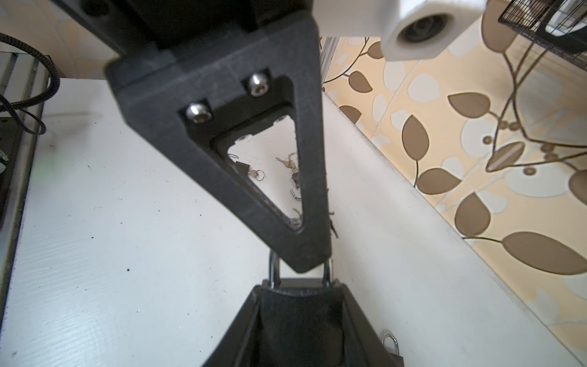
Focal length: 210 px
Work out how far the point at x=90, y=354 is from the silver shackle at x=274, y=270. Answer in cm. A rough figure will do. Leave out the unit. 25
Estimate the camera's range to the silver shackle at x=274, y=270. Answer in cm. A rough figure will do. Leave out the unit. 10
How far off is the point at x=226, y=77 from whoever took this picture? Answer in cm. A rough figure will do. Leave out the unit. 6
